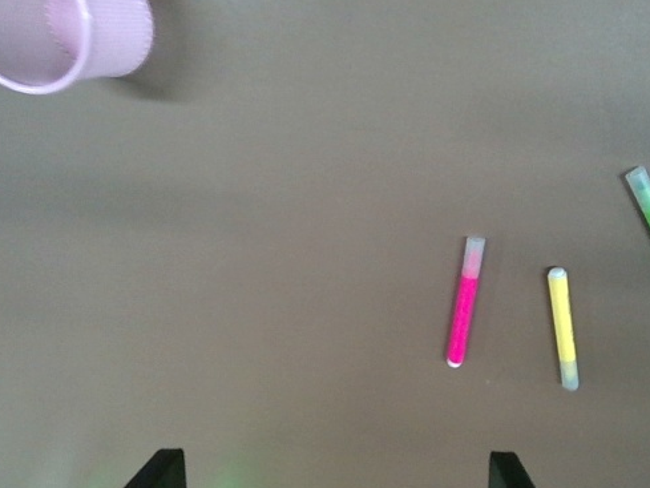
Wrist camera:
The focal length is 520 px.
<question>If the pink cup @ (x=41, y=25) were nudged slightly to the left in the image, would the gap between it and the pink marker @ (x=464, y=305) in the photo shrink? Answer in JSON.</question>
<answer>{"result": "no"}</answer>
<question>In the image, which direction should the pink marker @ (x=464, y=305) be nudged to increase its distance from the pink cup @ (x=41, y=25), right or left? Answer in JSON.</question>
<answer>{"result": "right"}</answer>
